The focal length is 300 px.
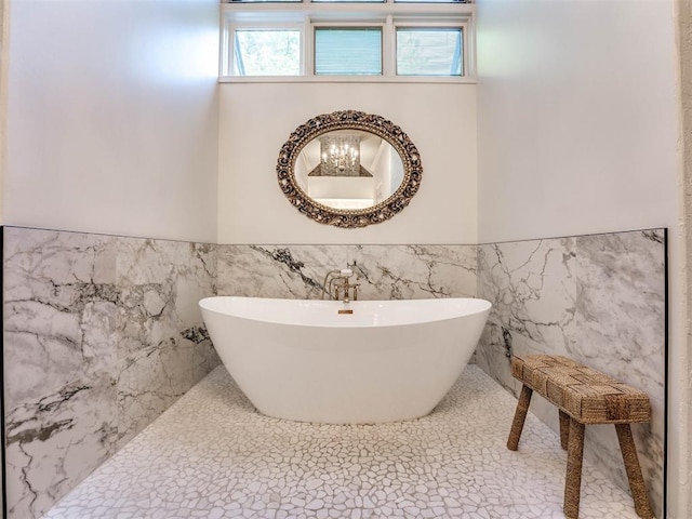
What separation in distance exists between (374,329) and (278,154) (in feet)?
5.03

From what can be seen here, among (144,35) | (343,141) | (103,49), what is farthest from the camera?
(343,141)

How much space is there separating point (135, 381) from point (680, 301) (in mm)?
1898

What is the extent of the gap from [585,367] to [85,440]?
178cm

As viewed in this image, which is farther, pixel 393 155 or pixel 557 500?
pixel 393 155

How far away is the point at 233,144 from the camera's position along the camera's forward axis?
2.18 metres

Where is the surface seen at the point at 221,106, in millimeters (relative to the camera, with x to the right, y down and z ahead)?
(-904, -1107, 2180)

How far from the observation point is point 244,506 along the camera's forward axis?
3.04ft

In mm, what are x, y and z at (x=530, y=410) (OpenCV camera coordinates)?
(905, 741, 1479)

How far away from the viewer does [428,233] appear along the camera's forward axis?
2.16 meters

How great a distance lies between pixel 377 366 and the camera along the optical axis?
4.13ft

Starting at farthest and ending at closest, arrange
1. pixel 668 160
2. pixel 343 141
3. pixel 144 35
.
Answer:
1. pixel 343 141
2. pixel 144 35
3. pixel 668 160

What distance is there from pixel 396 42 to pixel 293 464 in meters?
2.75

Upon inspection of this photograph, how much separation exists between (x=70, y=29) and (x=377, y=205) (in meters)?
1.65

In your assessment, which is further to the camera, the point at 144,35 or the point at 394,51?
the point at 394,51

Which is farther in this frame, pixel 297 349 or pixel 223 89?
pixel 223 89

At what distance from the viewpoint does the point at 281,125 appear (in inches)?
85.6

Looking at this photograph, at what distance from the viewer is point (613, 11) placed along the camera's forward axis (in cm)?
102

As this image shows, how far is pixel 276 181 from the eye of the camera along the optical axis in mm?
2170

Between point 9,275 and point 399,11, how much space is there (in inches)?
106

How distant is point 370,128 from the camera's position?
2156 millimetres

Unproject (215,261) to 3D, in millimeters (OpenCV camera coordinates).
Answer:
(-917, 11, 2119)

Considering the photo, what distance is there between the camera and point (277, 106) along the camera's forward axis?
218 cm
